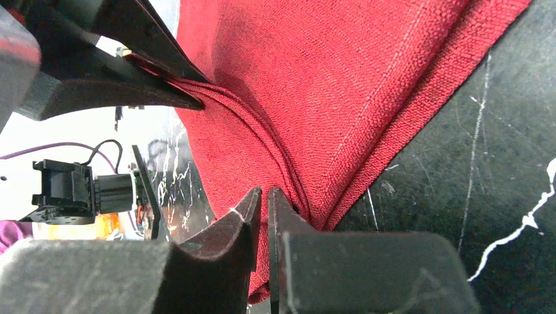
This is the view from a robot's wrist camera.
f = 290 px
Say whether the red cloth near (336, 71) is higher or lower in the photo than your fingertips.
higher
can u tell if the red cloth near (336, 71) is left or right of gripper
right
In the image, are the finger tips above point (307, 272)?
yes
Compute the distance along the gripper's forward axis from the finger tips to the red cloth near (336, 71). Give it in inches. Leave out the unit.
0.7
